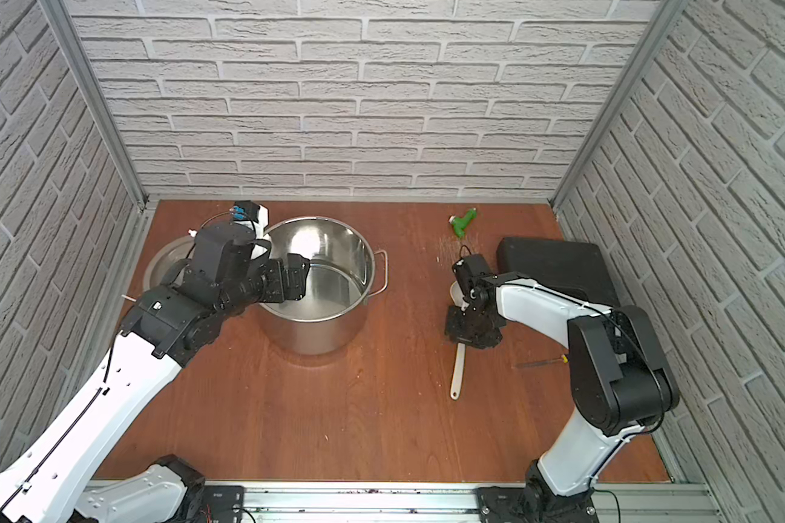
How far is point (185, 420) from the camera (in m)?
0.854
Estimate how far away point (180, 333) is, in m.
0.455
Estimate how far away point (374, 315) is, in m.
1.003
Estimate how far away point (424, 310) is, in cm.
101.2
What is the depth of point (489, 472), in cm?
79.3
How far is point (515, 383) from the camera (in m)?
0.906
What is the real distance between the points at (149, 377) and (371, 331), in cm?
61.6
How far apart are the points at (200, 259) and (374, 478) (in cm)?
54.9
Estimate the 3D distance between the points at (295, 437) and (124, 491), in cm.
34.7
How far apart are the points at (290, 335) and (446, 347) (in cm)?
34.1
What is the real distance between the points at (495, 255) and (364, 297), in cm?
44.8
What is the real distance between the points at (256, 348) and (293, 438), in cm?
20.5
